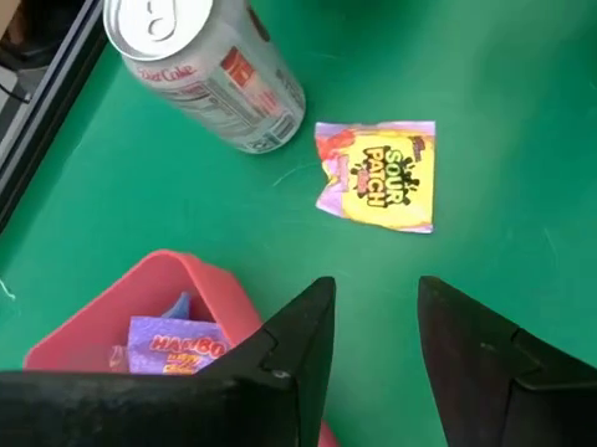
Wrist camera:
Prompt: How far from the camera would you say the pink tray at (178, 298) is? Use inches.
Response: 10.8 in.

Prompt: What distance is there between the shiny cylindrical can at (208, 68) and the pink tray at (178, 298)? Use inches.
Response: 6.1 in.

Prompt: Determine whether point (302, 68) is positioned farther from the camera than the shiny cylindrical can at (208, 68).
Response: Yes.

